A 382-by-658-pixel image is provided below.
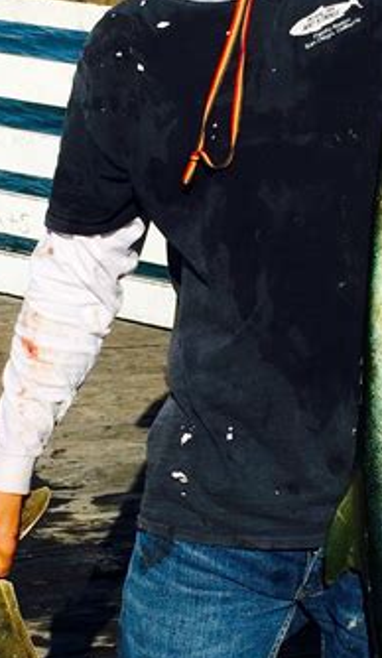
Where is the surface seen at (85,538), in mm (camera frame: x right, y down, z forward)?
(-366, 728, 5156)

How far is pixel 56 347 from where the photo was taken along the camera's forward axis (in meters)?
2.66

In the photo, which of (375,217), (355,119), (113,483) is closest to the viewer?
(375,217)

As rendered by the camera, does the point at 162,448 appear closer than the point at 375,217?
No

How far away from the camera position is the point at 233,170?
243cm

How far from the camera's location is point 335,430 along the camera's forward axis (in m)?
2.49

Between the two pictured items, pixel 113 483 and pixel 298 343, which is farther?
pixel 113 483

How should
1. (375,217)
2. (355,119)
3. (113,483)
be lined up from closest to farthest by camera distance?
1. (375,217)
2. (355,119)
3. (113,483)

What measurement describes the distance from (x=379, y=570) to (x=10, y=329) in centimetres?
512

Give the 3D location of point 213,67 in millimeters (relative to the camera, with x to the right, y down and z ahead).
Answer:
(38, -422, 2444)

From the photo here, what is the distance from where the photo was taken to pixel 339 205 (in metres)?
2.42

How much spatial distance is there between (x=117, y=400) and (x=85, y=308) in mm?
3776

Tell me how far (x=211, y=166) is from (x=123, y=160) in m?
0.18

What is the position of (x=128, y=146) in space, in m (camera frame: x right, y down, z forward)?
(-0.10, -0.30, 2.52)

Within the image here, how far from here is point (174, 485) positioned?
2.55 metres

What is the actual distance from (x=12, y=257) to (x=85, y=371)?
4.94 meters

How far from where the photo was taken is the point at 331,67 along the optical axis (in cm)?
242

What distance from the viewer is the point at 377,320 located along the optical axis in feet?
6.69

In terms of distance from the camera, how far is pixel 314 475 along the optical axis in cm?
249

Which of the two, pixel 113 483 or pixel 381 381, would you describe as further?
pixel 113 483

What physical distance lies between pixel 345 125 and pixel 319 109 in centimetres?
5

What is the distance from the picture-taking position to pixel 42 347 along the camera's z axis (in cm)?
265

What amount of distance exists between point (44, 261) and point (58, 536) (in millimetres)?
2648
